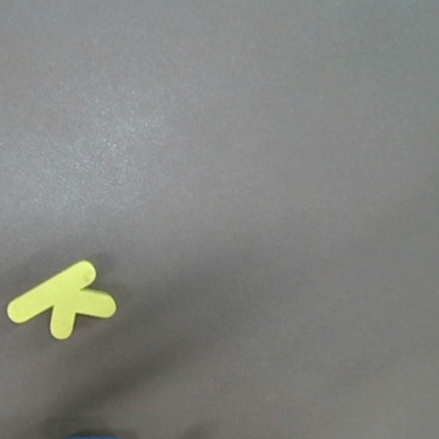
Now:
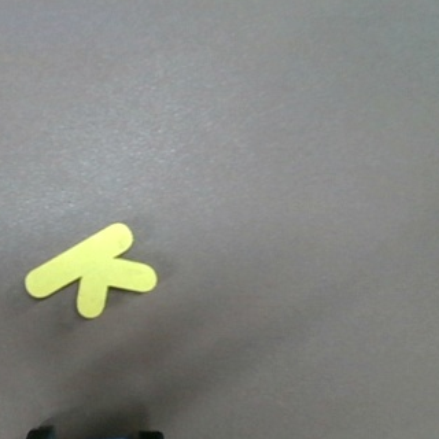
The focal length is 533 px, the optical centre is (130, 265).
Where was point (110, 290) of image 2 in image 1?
[77, 316]
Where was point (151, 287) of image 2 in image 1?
[111, 313]
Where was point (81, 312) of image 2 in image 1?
[54, 334]
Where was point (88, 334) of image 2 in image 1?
[61, 349]
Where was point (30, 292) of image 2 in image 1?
[11, 318]
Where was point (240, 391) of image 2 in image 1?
[186, 396]
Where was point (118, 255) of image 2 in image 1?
[84, 287]
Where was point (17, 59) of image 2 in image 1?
out of view
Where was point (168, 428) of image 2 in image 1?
[126, 427]
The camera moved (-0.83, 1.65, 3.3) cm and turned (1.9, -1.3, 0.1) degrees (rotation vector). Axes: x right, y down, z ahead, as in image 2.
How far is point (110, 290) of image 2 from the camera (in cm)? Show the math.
Same point in image 1: (77, 316)
Lens distortion: small
Without the rotation = (77, 316) rotated by (-1.9, 1.3, -0.1) degrees = (89, 334)
Disparity in y = 334 - 290 = 44 px
Pixels from centre = 334 - 265 = 69 px
Depth = (focal length * move down - pixels from centre * move ahead) / disparity = (533 * 1.65 - 69 * 3.3) / 44 = (879.45 - 227.7) / 44 = 651.75 / 44 = 14.8 cm
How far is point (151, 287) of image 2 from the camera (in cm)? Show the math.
Same point in image 1: (111, 313)
Lens distortion: small
Without the rotation = (111, 313) rotated by (-1.9, 1.3, -0.1) degrees = (123, 331)
Disparity in y = 331 - 287 = 44 px
Pixels from centre = 331 - 265 = 66 px
Depth = (focal length * move down - pixels from centre * move ahead) / disparity = (533 * 1.65 - 66 * 3.3) / 44 = (879.45 - 217.8) / 44 = 661.65 / 44 = 15.0 cm
